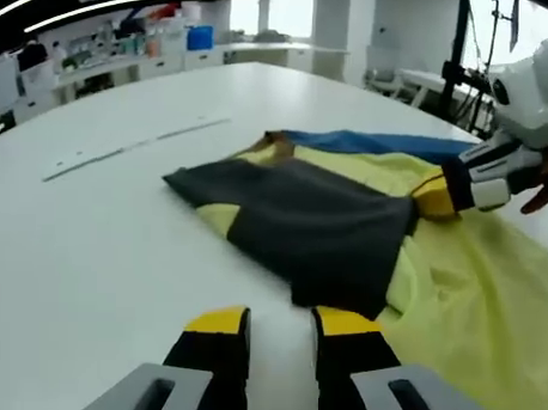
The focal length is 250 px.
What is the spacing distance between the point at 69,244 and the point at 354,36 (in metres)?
4.356

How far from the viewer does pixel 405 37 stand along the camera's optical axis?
3.370 meters

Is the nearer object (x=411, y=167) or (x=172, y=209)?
(x=172, y=209)

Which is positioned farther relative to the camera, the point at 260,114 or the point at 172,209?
the point at 260,114

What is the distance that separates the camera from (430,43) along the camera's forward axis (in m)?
3.083

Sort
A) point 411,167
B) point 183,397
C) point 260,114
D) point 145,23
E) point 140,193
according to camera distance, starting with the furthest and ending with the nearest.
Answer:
point 145,23
point 260,114
point 411,167
point 140,193
point 183,397

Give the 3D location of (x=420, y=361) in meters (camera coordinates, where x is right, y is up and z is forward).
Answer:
(0.077, -0.083, 0.099)

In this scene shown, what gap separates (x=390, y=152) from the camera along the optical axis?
28.1cm

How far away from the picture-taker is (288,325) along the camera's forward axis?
12.6 centimetres

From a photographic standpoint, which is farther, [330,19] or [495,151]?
[330,19]

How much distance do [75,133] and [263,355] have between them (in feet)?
1.585

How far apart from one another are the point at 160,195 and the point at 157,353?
0.143 m

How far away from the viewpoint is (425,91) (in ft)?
5.210

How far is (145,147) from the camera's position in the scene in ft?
0.960

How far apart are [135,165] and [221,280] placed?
18.9cm

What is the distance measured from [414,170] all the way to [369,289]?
0.185 m

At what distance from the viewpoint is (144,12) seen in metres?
4.078

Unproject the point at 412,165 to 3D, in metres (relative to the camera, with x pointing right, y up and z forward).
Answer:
(0.155, 0.044, 0.253)

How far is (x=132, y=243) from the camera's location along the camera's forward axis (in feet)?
0.547

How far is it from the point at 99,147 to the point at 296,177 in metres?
0.290

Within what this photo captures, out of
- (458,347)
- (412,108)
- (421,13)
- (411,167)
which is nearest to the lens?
(458,347)

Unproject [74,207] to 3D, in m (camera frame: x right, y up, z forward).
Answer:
(-0.197, -0.003, 0.194)

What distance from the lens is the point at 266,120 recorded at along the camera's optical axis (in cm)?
37.1
